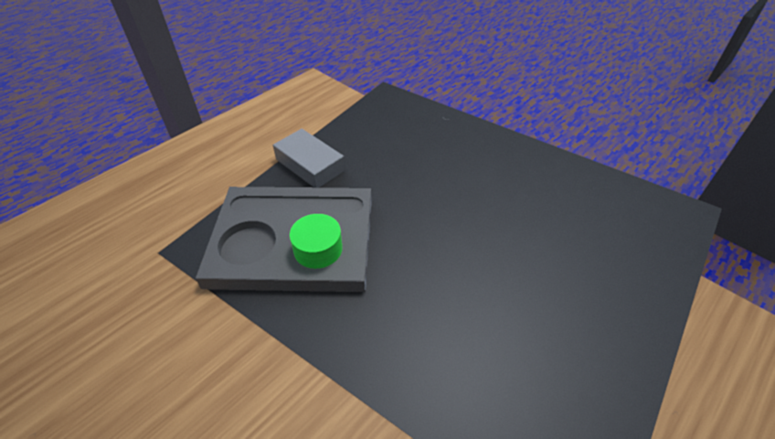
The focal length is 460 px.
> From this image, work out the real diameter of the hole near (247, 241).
Roughly 4.4cm.
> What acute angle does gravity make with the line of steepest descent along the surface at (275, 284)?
Roughly 1°.
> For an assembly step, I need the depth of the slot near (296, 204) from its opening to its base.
Roughly 0.3cm.
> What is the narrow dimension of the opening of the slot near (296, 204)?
Roughly 1.9cm.
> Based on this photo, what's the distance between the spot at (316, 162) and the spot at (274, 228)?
Roughly 7.8cm.
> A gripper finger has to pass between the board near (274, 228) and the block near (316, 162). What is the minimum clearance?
Roughly 1.1cm.
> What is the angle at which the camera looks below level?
Roughly 48°.
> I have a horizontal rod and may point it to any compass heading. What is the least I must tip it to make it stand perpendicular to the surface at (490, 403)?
Roughly 90°.
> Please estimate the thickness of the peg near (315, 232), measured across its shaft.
Roughly 3.6cm.
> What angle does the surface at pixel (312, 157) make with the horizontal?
Roughly 0°.
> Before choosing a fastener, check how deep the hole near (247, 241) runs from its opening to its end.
Roughly 0.9cm.
